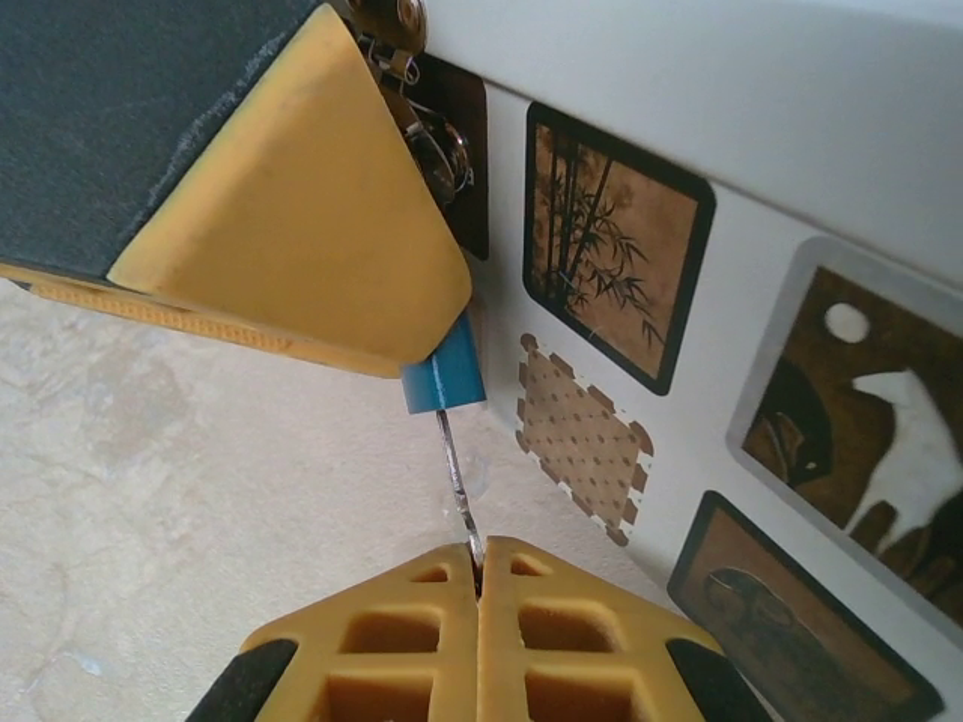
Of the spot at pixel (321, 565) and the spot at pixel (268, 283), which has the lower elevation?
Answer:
the spot at pixel (321, 565)
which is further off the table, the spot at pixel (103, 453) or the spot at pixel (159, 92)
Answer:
the spot at pixel (159, 92)
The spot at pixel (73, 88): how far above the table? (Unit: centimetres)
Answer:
approximately 14.2cm
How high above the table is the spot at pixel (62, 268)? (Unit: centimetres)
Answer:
approximately 13.3cm
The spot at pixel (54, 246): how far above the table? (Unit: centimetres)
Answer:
approximately 13.4cm
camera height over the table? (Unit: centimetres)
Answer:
approximately 16.1cm
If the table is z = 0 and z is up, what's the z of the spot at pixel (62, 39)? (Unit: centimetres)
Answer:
approximately 14.4cm
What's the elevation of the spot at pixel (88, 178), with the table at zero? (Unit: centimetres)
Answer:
approximately 13.7cm
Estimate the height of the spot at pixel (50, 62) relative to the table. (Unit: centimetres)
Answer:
approximately 14.4cm
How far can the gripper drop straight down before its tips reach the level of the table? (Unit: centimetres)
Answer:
approximately 6.8cm
